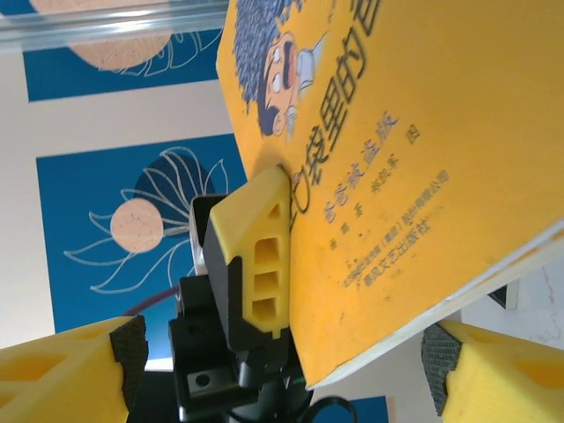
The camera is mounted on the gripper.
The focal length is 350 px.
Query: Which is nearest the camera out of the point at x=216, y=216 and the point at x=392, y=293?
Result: the point at x=392, y=293
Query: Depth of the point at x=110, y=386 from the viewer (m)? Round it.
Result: about 0.08 meters
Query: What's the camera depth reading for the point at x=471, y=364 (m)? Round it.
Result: about 0.07 meters
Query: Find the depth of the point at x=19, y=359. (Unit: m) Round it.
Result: about 0.07 meters
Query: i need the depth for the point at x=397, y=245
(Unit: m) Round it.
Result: about 0.08 meters
